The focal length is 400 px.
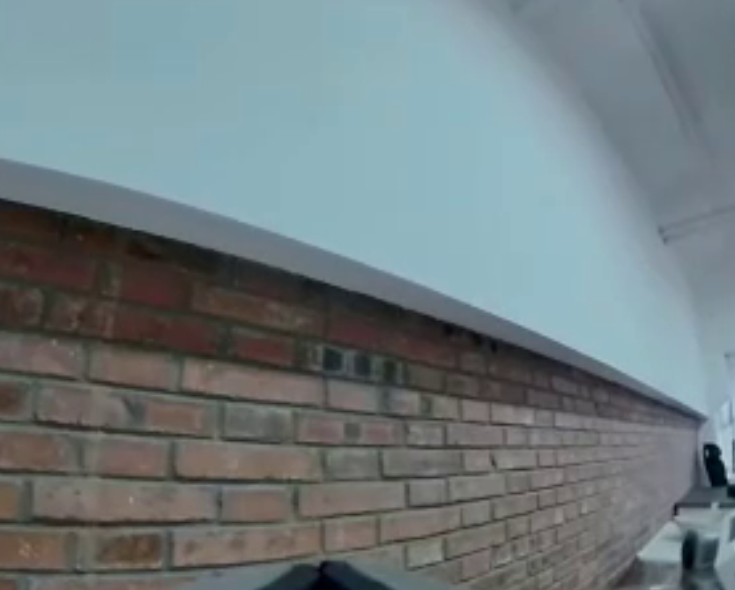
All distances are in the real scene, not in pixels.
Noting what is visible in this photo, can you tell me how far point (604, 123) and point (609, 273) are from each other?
5.378 ft

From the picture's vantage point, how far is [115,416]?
0.42m

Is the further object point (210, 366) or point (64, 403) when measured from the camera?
point (210, 366)

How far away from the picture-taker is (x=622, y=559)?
139.1 centimetres

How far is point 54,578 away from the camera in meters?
0.30

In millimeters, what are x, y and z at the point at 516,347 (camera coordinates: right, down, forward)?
(421, 139, 1095)

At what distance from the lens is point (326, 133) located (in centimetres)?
60.0

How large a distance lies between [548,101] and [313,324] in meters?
1.51

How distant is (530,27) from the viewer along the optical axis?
193.3 cm

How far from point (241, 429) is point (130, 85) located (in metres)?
0.47

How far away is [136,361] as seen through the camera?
0.46 meters

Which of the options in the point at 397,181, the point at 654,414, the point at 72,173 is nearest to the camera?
the point at 72,173

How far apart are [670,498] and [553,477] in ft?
6.73

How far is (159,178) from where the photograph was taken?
40.4 centimetres

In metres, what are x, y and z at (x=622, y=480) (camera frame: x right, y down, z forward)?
(1.167, 0.774, 1.524)

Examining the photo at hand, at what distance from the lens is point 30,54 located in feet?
1.10

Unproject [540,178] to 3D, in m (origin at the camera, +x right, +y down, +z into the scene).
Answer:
(0.520, -0.359, 1.185)

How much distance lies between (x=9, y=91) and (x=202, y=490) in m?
0.53

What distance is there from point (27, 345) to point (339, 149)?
508 millimetres

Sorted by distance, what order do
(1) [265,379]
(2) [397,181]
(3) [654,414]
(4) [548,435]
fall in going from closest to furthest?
(1) [265,379] < (2) [397,181] < (4) [548,435] < (3) [654,414]

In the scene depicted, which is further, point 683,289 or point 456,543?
point 683,289

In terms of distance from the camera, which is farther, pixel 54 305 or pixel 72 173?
pixel 54 305

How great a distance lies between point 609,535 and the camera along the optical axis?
4.315 feet
